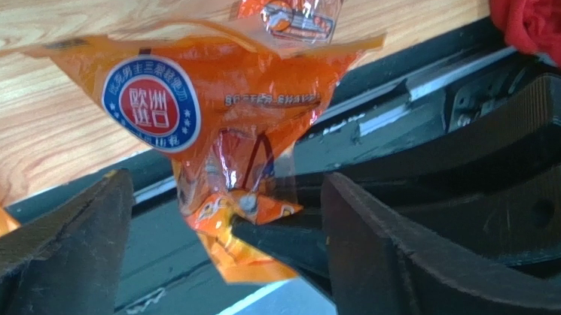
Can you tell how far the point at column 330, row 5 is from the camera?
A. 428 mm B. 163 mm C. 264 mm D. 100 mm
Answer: C.
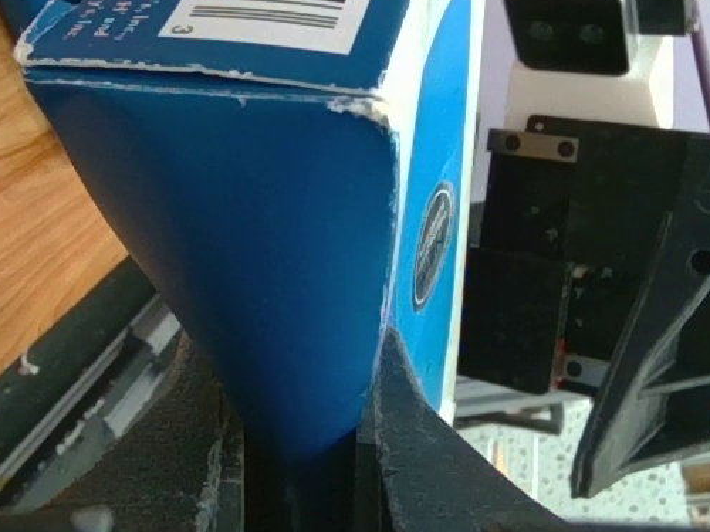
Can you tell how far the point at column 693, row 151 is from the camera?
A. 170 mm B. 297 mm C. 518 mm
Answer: B.
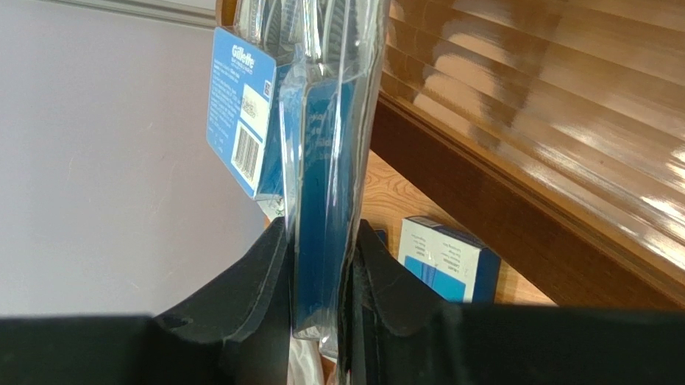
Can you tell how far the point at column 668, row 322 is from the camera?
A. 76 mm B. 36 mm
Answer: B.
